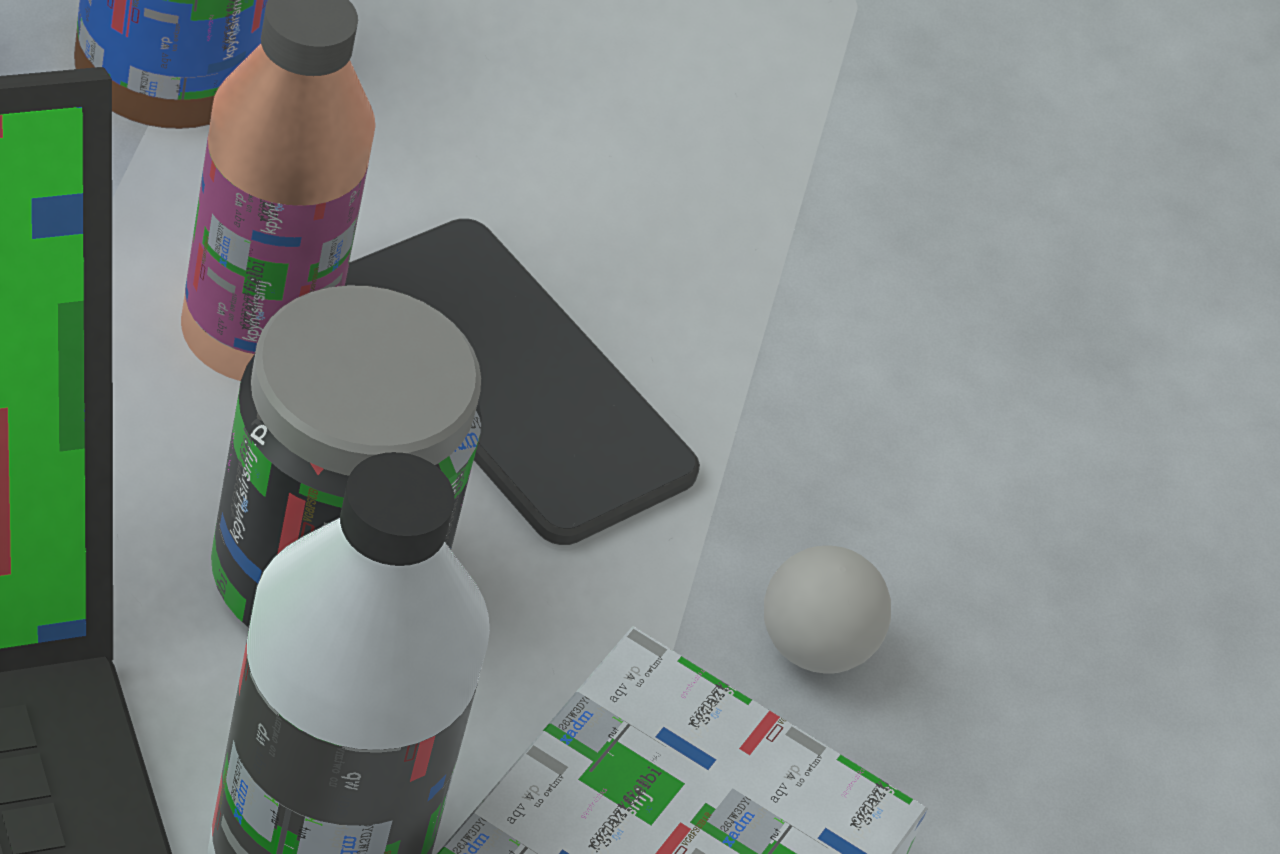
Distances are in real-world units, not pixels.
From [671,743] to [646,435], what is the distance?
166 mm

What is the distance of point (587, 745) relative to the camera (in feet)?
3.583

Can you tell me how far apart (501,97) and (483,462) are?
7.51 inches

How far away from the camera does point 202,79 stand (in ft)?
4.214

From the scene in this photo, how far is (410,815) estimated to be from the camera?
1033 millimetres

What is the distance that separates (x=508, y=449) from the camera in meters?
1.217

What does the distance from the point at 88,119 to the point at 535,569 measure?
0.818 ft

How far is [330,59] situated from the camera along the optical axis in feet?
3.712

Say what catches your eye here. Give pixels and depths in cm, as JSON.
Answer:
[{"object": "phone", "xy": [538, 387], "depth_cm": 123.9}]

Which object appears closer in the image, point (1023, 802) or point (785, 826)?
point (785, 826)

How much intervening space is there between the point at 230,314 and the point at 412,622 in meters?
0.253

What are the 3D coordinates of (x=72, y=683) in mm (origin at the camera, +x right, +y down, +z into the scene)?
(-179, 81, 1110)

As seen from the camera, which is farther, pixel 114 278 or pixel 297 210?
pixel 114 278

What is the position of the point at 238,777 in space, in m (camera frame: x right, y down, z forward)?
(-0.118, 0.103, 1.038)

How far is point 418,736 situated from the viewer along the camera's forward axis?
3.282 feet

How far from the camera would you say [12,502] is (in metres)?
1.080

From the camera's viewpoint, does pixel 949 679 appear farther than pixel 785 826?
Yes

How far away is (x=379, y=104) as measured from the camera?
133.0 cm
